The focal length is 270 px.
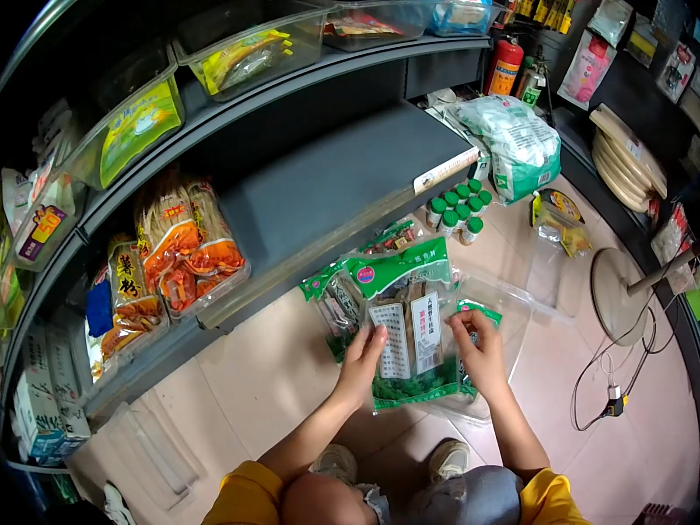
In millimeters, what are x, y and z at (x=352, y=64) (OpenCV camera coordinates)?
(-1, -308, 336)

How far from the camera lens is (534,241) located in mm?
733

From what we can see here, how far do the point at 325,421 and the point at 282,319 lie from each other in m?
0.423

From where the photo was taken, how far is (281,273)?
1.945ft

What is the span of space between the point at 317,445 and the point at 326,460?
0.914 ft

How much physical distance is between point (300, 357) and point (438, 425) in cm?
39.0

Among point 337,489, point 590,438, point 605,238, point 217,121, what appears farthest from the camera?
point 605,238

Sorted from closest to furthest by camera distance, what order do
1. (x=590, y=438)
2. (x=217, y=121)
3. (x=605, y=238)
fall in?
(x=217, y=121) → (x=590, y=438) → (x=605, y=238)

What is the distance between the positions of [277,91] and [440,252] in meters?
0.313

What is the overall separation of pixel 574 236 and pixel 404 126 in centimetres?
70.5

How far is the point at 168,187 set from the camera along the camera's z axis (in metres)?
0.393

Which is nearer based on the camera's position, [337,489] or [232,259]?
[337,489]

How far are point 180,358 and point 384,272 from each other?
0.662m

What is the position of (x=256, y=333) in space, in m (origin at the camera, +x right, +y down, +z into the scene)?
(-0.253, 0.191, 0.679)

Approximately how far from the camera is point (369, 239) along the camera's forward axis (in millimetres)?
752

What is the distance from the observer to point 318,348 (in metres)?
0.655

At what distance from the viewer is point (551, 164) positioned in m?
0.714

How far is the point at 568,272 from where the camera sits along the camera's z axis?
0.677 meters

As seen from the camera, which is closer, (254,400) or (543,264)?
(254,400)

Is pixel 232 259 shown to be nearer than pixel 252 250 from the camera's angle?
Yes

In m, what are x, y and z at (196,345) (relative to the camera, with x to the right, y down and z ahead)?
(-0.421, 0.223, 0.624)

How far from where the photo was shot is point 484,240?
2.551 ft

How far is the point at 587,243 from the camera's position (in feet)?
2.305
